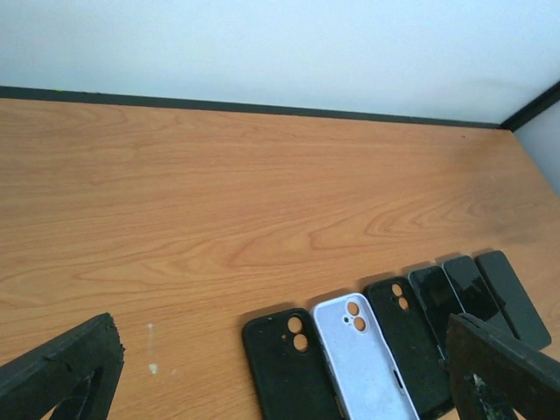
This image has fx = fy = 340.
(1) the camera and point (13, 371) more than 6 inches apart? Answer in JSON.
Solution: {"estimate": false}
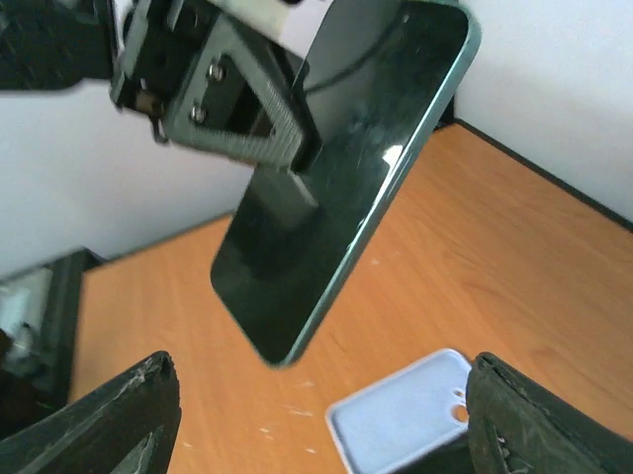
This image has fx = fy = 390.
(2) the camera and point (565, 340) more than 24 inches apart? Answer in JSON.
Solution: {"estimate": false}
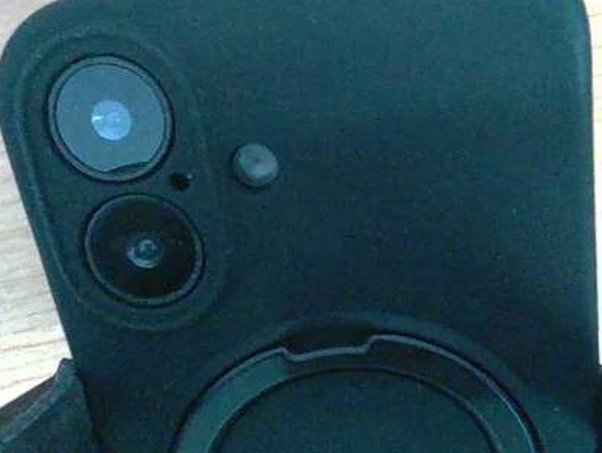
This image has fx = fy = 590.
(3) the camera and point (239, 24) more than 6 inches apart? Answer in JSON.
Solution: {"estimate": false}
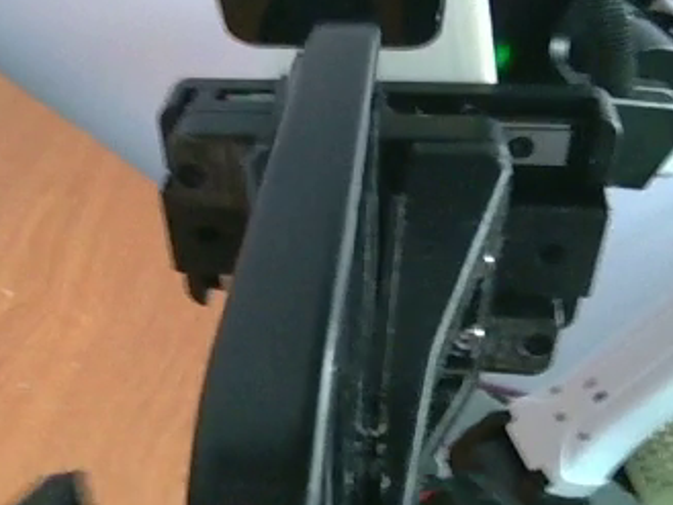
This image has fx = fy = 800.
(4) the camera and point (121, 135) more than 50 inches apart? Answer in JSON.
Solution: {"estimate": false}
